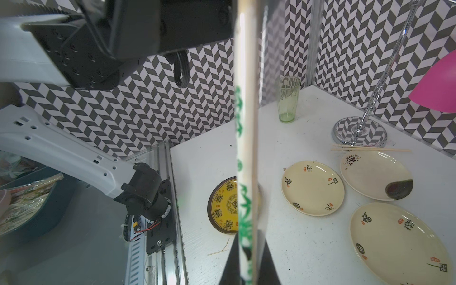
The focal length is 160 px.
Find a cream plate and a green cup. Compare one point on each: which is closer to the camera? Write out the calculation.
Cream plate: at (312, 185), depth ≈ 43.2 cm
Green cup: at (284, 97), depth ≈ 54.8 cm
Compare the depths: 43.2 < 54.8
Answer: cream plate
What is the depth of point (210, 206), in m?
0.43
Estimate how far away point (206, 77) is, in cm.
58.0
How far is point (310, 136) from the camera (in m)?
0.56
